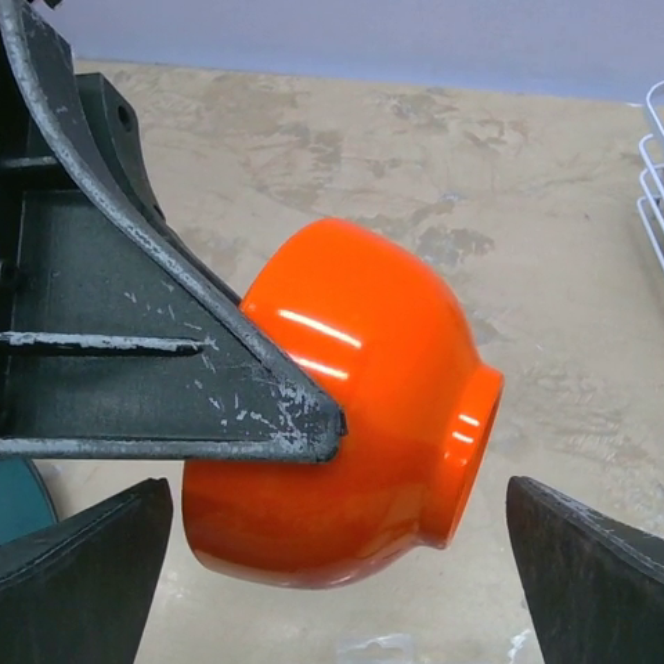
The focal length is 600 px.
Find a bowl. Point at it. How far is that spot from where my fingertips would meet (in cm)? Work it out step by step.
Where the fingertips would meet: at (334, 487), depth ~ 14.6 cm
Bowl: at (370, 401), depth ~ 13.2 cm
Ahead = object depth - fingertip depth = 13.2 - 14.6 = -1.4 cm
Right of the fingertips ~ 0.8 cm
Down from the fingertips ~ -2.2 cm
Total distance = sqrt(ahead**2 + right**2 + down**2) = sqrt((-1.4)**2 + 0.8**2 + (-2.2)**2) = 2.7 cm
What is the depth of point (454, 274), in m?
0.479
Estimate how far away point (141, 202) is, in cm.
15.0
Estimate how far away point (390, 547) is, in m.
0.143
